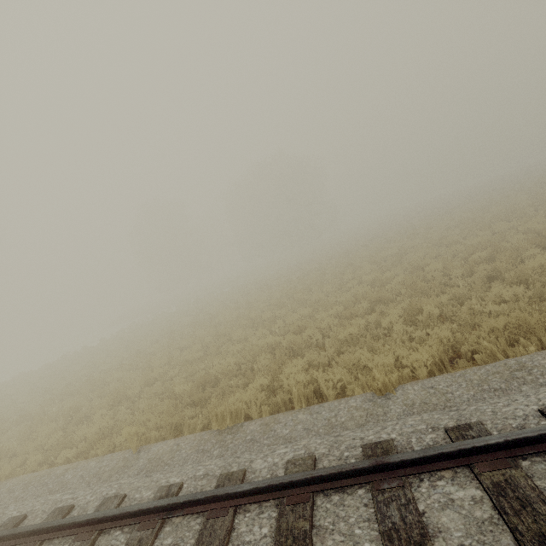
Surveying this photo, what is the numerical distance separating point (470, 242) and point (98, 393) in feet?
58.0

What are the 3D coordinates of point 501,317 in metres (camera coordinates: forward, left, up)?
(5.56, -4.65, -0.91)

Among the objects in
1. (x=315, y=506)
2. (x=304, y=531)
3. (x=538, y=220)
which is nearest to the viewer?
(x=304, y=531)

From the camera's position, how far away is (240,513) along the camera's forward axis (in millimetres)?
3441

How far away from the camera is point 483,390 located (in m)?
4.11

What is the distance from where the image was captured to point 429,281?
1017 centimetres

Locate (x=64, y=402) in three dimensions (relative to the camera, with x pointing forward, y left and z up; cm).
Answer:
(1202, 918, -569)

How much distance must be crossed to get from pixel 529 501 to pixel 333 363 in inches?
179

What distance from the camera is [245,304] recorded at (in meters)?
18.5

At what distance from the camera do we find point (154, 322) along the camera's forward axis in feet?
86.6

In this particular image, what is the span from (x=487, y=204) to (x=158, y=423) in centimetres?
2691

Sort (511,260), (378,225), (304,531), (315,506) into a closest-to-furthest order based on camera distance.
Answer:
(304,531), (315,506), (511,260), (378,225)

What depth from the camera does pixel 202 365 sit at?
10250 mm

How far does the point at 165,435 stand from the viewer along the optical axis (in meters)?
6.59

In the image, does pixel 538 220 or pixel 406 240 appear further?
pixel 406 240

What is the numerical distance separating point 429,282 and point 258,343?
6766 millimetres

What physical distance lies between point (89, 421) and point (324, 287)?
11.4 metres

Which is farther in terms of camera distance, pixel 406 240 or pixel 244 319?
pixel 406 240

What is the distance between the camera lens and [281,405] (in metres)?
6.09

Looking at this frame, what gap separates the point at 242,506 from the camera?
3523mm

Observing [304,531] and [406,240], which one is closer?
[304,531]

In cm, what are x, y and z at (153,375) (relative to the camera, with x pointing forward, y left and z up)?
(1060, 462, -399)
